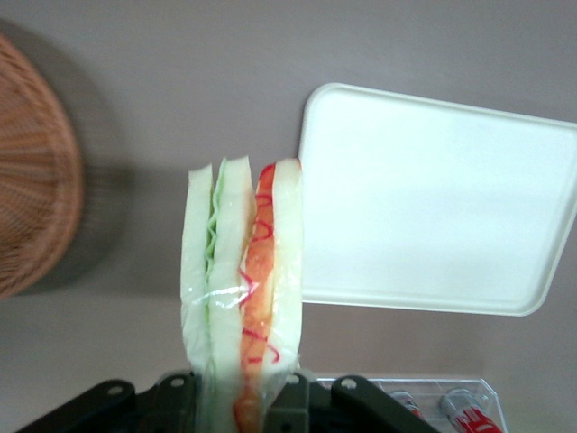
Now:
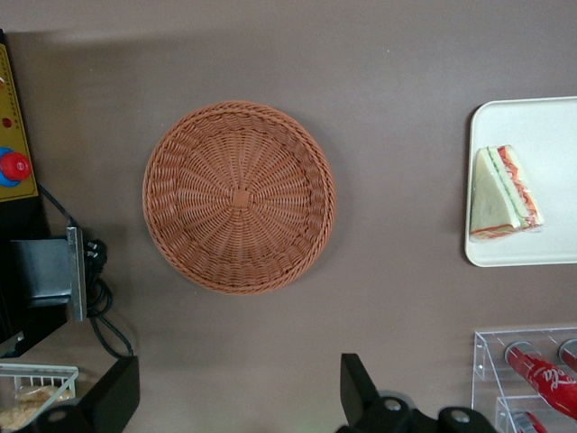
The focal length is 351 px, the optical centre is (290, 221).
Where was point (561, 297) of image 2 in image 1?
[393, 345]
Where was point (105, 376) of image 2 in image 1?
on the gripper
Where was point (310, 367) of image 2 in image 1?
hidden
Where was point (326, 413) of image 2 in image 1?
out of view
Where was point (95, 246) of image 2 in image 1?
out of view
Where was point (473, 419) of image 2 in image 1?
on the gripper
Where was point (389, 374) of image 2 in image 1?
hidden
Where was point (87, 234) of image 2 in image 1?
out of view
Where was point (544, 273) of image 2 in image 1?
[379, 317]
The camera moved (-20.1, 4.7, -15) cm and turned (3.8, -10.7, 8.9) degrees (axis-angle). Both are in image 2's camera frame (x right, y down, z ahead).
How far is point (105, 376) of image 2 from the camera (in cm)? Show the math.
In image 1: it moves with the camera, so can't triangulate
Depth ≈ 12.0 cm
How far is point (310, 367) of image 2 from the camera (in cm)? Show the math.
In image 1: hidden, so can't triangulate
Depth ≈ 63.5 cm
